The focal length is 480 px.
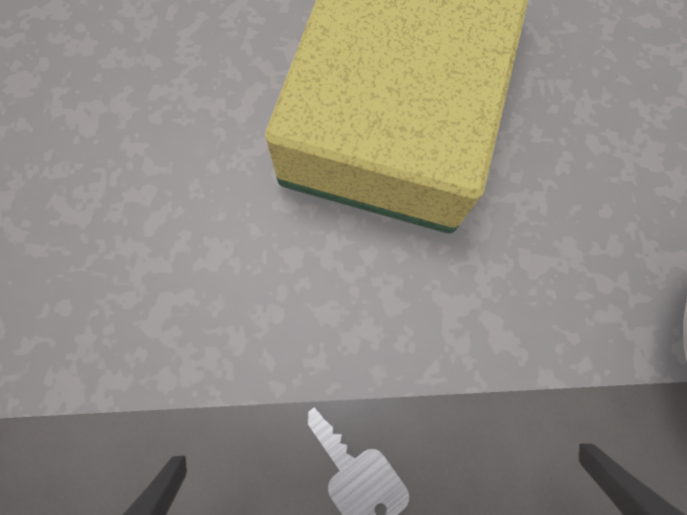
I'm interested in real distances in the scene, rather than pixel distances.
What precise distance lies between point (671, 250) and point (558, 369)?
2.56 inches

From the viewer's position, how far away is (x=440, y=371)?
0.17 metres

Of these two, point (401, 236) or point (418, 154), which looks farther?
point (401, 236)

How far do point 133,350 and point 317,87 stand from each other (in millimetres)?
109

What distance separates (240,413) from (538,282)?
11.5cm

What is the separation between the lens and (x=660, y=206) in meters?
0.18

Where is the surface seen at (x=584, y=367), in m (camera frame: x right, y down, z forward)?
(0.084, 0.038, 0.167)

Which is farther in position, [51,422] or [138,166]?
[138,166]

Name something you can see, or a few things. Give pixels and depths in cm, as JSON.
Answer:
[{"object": "key", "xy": [359, 475], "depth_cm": 15.4}, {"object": "sponge", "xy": [397, 105], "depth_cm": 15.3}]

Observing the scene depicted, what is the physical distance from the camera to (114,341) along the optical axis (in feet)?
0.55

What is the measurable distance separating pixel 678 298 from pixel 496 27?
11.7 cm

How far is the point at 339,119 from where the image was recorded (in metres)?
0.15

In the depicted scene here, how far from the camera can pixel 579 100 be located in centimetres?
19.7

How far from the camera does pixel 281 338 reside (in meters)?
0.17

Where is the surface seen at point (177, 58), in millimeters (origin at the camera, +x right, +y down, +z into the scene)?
(-69, -83, 199)

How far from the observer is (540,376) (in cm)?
16.6

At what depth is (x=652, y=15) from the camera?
20.9 centimetres
